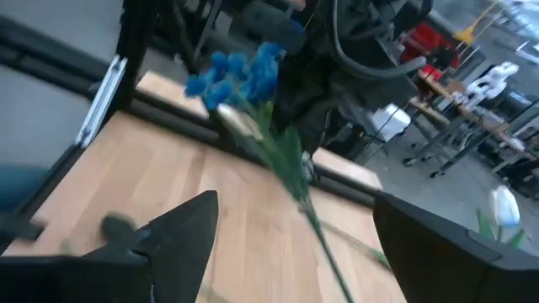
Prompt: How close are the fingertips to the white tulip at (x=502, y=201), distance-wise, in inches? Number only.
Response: 13.4

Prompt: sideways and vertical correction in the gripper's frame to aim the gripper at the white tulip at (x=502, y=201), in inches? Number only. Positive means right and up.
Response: (10.4, -4.4)

